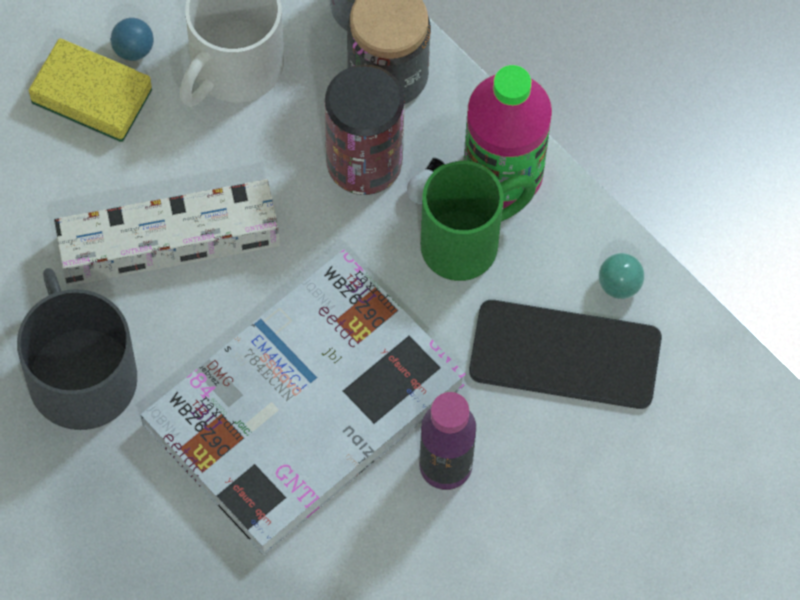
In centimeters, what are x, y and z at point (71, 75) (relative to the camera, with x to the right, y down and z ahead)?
(-28.3, -19.4, 248.4)

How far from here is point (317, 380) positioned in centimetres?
237.5

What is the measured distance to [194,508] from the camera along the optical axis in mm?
2357

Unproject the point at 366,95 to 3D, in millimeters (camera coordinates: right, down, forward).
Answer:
(-28, -168, 2371)

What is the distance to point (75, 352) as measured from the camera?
240.6 centimetres

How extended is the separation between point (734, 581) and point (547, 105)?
0.42 meters

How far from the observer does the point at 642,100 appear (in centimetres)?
351.6

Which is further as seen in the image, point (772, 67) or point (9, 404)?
point (772, 67)

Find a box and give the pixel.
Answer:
(167, 232)

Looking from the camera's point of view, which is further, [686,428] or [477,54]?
[477,54]

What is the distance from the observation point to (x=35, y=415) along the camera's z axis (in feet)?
7.83

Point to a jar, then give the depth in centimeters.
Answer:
(392, 40), 241.1 centimeters

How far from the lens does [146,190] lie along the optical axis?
2.47m

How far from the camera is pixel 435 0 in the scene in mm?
3566

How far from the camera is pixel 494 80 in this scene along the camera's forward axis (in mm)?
2326

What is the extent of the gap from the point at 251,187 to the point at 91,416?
24.0 cm

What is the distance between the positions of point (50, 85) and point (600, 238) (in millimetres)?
491

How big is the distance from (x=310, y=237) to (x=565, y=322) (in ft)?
0.76
